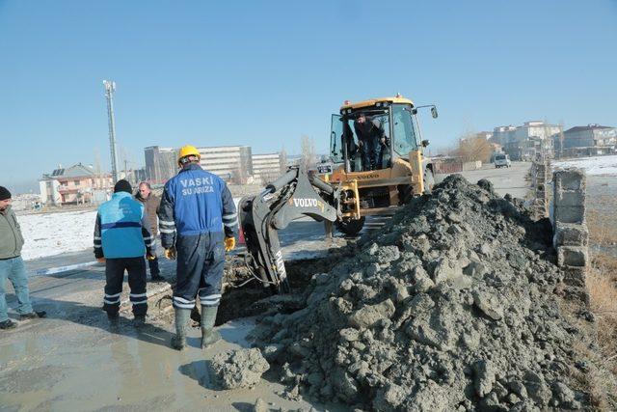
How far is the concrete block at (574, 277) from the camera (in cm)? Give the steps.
Endpoints: (563, 277), (586, 277)
Actual span ~ 25.5 cm
Span in pixels = 586 - 563 = 23 px
Focal length ~ 450 px
Distance = focal length * actual span / span in pixels = 450 * 25.5 / 23 = 498.9 cm
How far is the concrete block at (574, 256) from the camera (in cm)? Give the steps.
Endpoints: (557, 256), (588, 256)
Actual span ~ 35.6 cm
Span in pixels = 588 - 557 = 31 px
Distance = focal length * actual span / span in pixels = 450 * 35.6 / 31 = 516.8 cm
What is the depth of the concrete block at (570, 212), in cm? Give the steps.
Endpoints: (552, 213), (584, 214)
Actual span ~ 37.7 cm
Span in pixels = sqrt((584 - 552)**2 + (214 - 213)**2) = 32 px
Distance = focal length * actual span / span in pixels = 450 * 37.7 / 32 = 530.2 cm
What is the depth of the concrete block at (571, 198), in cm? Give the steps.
Endpoints: (554, 198), (585, 198)
Actual span ~ 36.4 cm
Span in pixels = 585 - 554 = 31 px
Distance = focal length * actual span / span in pixels = 450 * 36.4 / 31 = 528.4 cm
